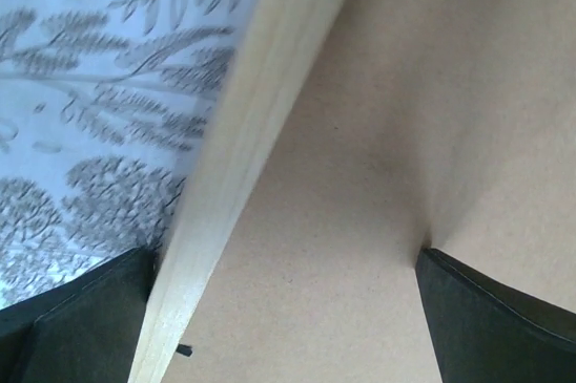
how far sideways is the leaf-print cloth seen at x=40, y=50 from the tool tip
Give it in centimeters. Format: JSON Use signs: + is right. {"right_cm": -5.8}
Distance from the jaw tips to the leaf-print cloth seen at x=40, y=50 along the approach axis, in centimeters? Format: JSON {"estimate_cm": 1.3}
